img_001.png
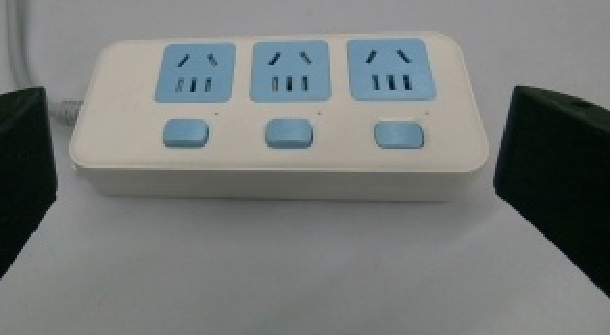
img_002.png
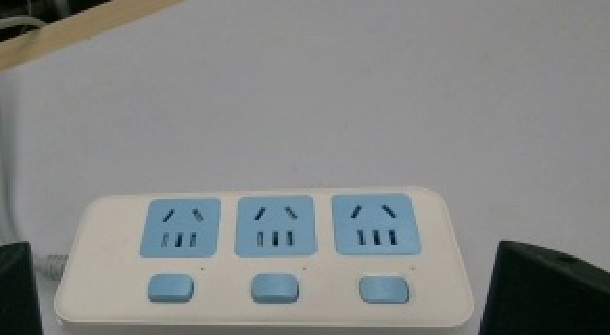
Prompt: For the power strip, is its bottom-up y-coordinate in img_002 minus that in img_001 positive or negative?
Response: negative

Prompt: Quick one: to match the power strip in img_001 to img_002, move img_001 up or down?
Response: down

